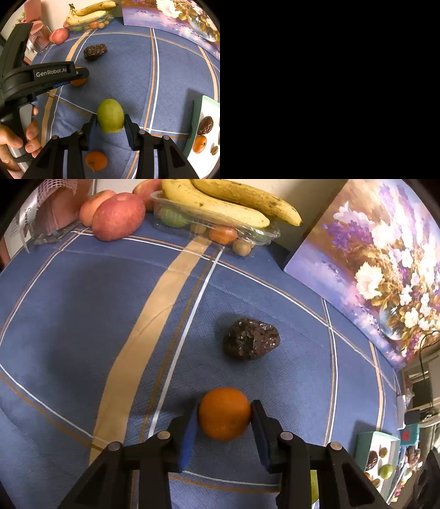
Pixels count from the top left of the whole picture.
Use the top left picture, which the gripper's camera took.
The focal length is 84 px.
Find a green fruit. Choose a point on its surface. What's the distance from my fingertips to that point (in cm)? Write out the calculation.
Where the fingertips would meet: at (110, 117), depth ~ 12.9 cm
Green fruit: at (110, 115), depth ~ 9.9 cm
Ahead = object depth - fingertip depth = 9.9 - 12.9 = -3.0 cm
Right of the fingertips ~ 0.0 cm
Down from the fingertips ~ -1.1 cm
Distance = sqrt(ahead**2 + right**2 + down**2) = sqrt((-3.0)**2 + 0.0**2 + (-1.1)**2) = 3.2 cm
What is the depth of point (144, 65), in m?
0.147
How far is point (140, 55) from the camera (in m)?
0.156
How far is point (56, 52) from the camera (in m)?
0.247
